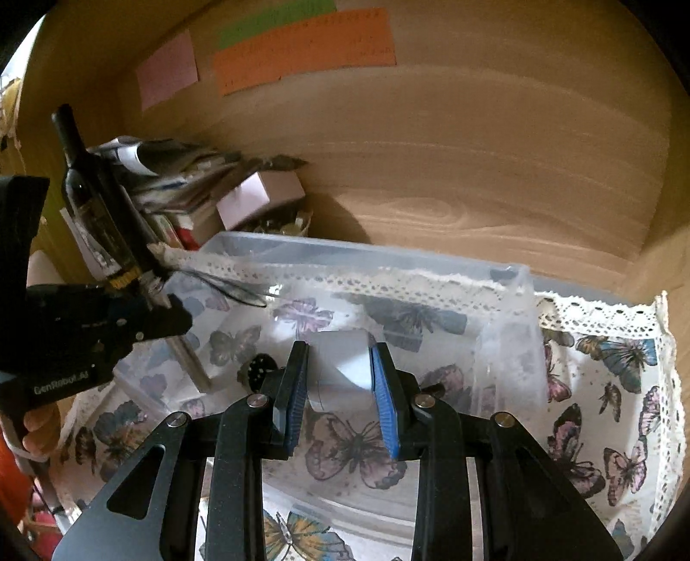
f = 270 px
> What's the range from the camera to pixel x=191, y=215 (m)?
About 0.247 m
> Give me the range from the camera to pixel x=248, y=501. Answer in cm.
About 4.2 cm
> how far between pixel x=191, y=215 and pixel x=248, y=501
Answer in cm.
About 27.5 cm
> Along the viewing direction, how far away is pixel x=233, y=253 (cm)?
About 24.5 cm
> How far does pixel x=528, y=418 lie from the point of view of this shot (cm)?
About 8.4 cm
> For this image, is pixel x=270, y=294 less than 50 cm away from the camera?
Yep
